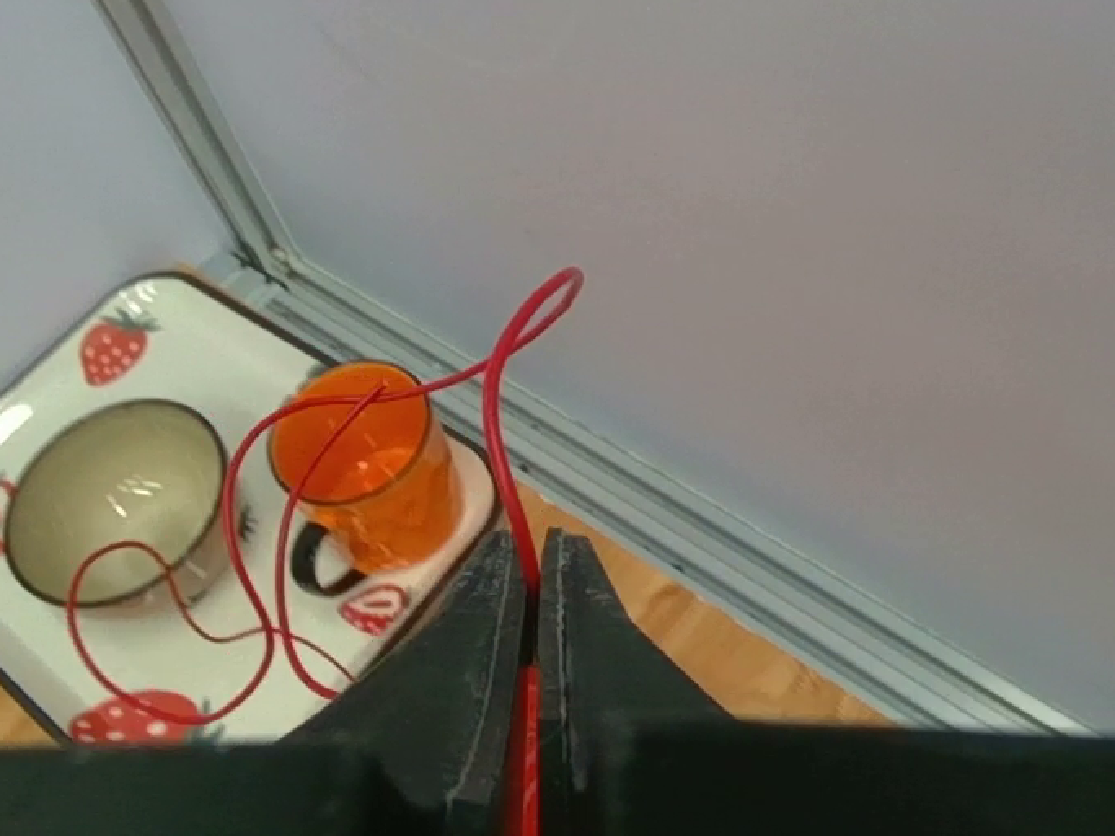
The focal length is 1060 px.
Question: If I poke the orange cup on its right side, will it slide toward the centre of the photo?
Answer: no

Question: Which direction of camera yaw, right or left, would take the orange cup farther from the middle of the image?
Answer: right

